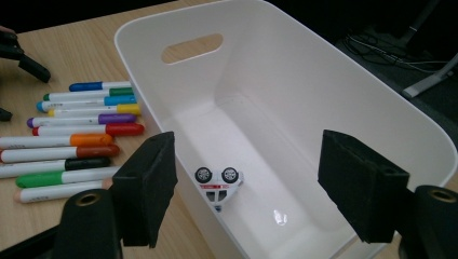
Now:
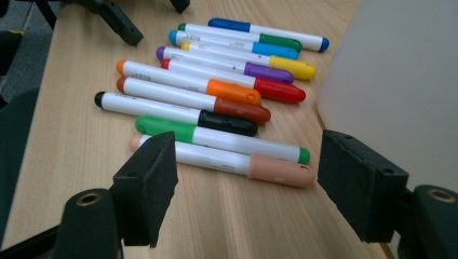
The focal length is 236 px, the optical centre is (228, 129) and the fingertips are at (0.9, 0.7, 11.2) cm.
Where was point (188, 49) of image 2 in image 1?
[53, 114]
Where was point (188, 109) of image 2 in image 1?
[56, 161]
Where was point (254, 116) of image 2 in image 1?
[106, 152]
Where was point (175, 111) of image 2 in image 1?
[46, 165]
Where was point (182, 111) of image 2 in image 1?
[51, 164]
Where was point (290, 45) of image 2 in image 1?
[131, 93]
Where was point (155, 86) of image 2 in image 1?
[28, 151]
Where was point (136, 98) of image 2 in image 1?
[14, 164]
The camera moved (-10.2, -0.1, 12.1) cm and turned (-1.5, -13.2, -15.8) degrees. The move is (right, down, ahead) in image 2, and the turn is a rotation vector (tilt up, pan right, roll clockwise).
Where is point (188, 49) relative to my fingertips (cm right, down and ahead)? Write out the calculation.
In image 1: (53, 114)
Lens distortion: small
Corrected for the turn = (53, 114) rotated by (1.5, 13.2, 15.8) degrees = (135, 75)
Parallax in x = 135 − 188 = -53 px
Pixels from centre = 135 − 228 = -93 px
Depth = (focal length × move right − pixels from centre × move ahead) ÷ parallax = (236 × (-10.2) − (-93) × 12.1) ÷ (-53) = (-2407.2 − (-1125.3)) ÷ (-53) = -1281.9 ÷ (-53) = 24.2 cm
Right of the camera = (x − centre x) × depth ÷ focal length = (188 − 228) × 24.2 ÷ 236 = -4.1 cm
Down from the camera = (y − centre y) × depth ÷ focal length = (49 − 129) × 24.2 ÷ 236 = -8.2 cm
Offset = (right, down, depth) − fingertips = (-4.1, -8.2, 24.2) − (0.9, 0.7, 11.2) = (-5.0, -8.9, 13.0) cm
Between the fingers? no
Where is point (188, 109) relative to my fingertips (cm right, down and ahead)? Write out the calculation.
In image 1: (56, 161)
Lens distortion: small
Corrected for the turn = (56, 161) rotated by (1.5, 13.2, 15.8) degrees = (127, 116)
Parallax in x = 127 − 188 = -61 px
Pixels from centre = 127 − 228 = -101 px
Depth = (focal length × move right − pixels from centre × move ahead) ÷ parallax = (236 × (-10.2) − (-101) × 12.1) ÷ (-61) = (-2407.2 − (-1222.1)) ÷ (-61) = -1185.1 ÷ (-61) = 19.4 cm
Right of the camera = (x − centre x) × depth ÷ focal length = (188 − 228) × 19.4 ÷ 236 = -3.3 cm
Down from the camera = (y − centre y) × depth ÷ focal length = (109 − 129) × 19.4 ÷ 236 = -1.6 cm
Offset = (right, down, depth) − fingertips = (-3.3, -1.6, 19.4) − (0.9, 0.7, 11.2) = (-4.2, -2.3, 8.2) cm
Between the fingers? no
